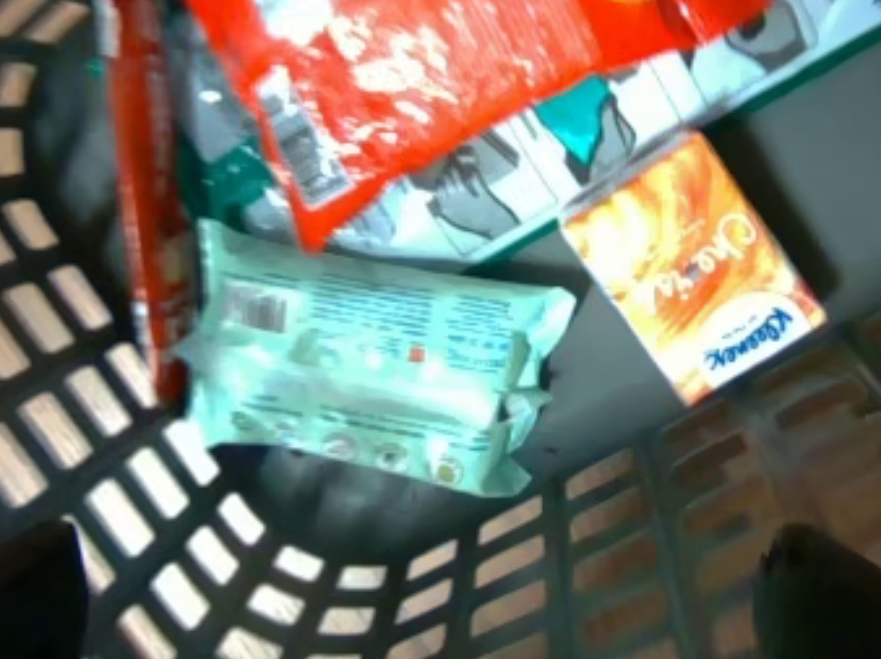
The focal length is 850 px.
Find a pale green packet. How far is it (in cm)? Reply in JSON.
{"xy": [363, 360], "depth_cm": 28.8}
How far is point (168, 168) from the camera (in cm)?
29.6
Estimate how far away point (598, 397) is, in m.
0.298
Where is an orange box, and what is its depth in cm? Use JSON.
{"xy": [681, 253], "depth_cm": 25.8}
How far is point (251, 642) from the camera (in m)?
0.277
